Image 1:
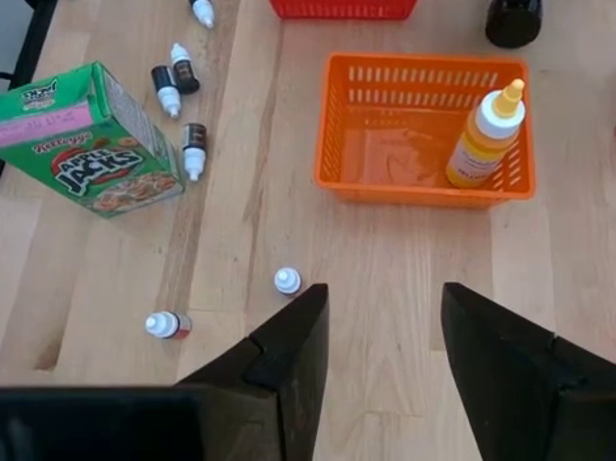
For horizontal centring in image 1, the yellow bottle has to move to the left.
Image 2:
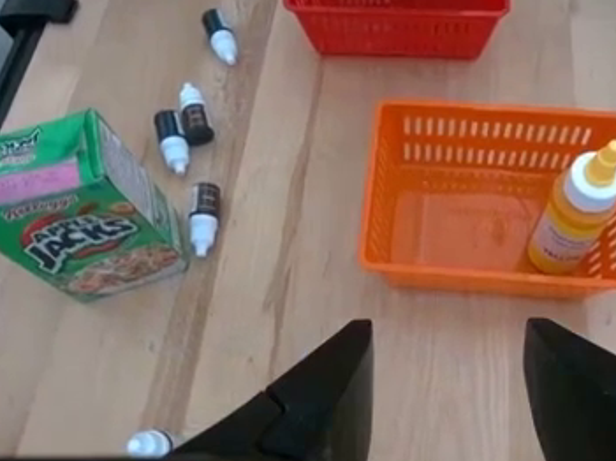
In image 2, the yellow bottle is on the right.
